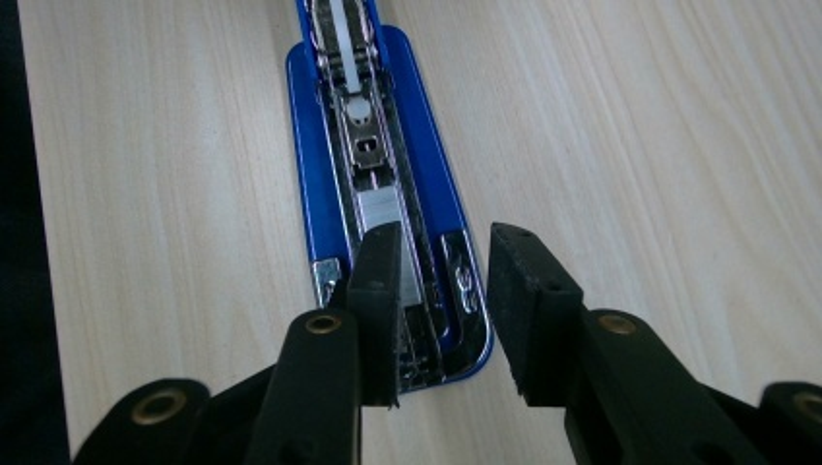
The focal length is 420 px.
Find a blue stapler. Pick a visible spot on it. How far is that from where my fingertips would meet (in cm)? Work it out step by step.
Where the fingertips would meet: pixel (443, 256), depth: about 11.2 cm
Blue stapler: pixel (373, 163), depth: about 12.9 cm
Forward = object depth - fingertip depth = 12.9 - 11.2 = 1.7 cm
Right of the fingertips: about -2.0 cm
Down from the fingertips: about -2.7 cm
Total distance = sqrt(forward^2 + right^2 + down^2) = sqrt(1.7^2 + (-2.0)^2 + (-2.7)^2) = 3.8 cm
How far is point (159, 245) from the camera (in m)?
0.157
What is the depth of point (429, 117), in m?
0.157
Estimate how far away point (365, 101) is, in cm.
13.2
